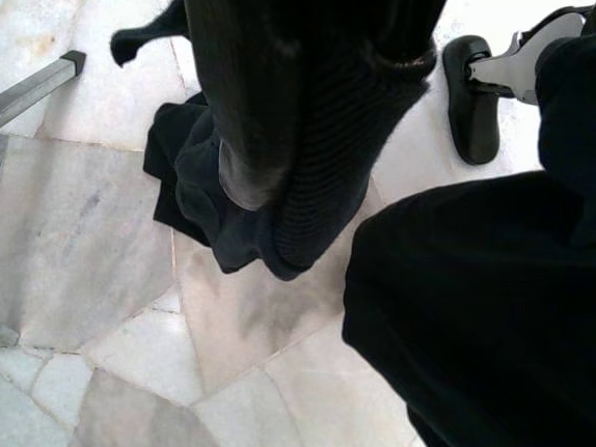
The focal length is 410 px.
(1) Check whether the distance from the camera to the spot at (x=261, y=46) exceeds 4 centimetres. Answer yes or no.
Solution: Yes
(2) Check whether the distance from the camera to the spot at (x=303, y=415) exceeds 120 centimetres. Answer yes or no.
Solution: No
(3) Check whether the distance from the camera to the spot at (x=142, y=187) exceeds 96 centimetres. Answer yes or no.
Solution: No
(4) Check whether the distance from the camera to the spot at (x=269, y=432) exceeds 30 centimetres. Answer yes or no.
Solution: Yes
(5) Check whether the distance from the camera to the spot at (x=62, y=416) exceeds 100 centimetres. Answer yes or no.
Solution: No
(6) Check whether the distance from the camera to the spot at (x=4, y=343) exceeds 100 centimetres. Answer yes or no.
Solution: No
